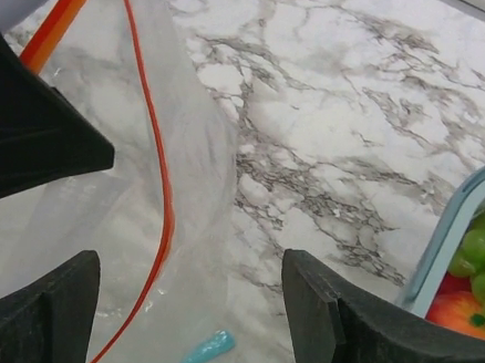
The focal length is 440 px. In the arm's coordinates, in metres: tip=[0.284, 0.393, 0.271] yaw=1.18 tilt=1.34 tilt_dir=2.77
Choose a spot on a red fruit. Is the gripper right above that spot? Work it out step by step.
Red fruit: pixel (455, 310)
Going straight down, the gripper lands at: (224, 355)
Error right in the image ≈ 0.136 m
Error up in the image ≈ 0.002 m
Image right, in the arm's axes = (cos(yaw), sin(yaw)) = (cos(1.18), sin(1.18)) = (0.381, 0.925)
Image up, in the arm's axes = (-sin(yaw), cos(yaw)) = (-0.925, 0.381)
Move = error right · image right + error up · image up = 0.136 · (0.381, 0.925) + 0.002 · (-0.925, 0.381) = (0.050, 0.127) m
Goal = tip + move = (0.284, 0.393) + (0.050, 0.127) = (0.334, 0.520) m
Length of the move = √(0.050² + 0.127²) = 0.136 m
Lined up (within 0.02 m)? 0.136 ≥ 0.02, so no
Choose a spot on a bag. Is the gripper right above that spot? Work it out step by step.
Bag: pixel (109, 213)
Going straight down, the gripper lands at: (224, 355)
Error right in the image ≈ -0.111 m
Error up in the image ≈ 0.138 m
Image right, in the arm's axes = (cos(yaw), sin(yaw)) = (cos(1.18), sin(1.18)) = (0.381, 0.925)
Image up, in the arm's axes = (-sin(yaw), cos(yaw)) = (-0.925, 0.381)
Move = error right · image right + error up · image up = -0.111 · (0.381, 0.925) + 0.138 · (-0.925, 0.381) = (-0.170, -0.050) m
Goal = tip + move = (0.284, 0.393) + (-0.170, -0.050) = (0.114, 0.343) m
Length of the move = √((-0.170)² + (-0.050)²) = 0.177 m
Lined up (within 0.02 m)? 0.177 ≥ 0.02, so no
